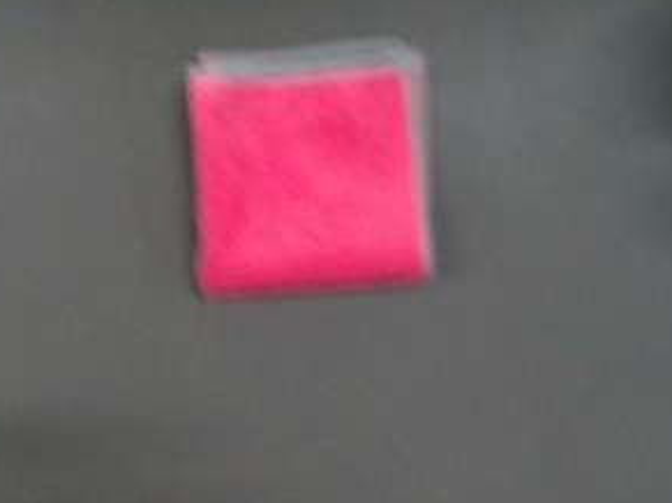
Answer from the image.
the surface at [509, 437] depth (from camera): 49.5 cm
estimated depth of the surface at [638, 328]: 49.7 cm
the surface at [151, 58] distance to camera: 47.6 cm
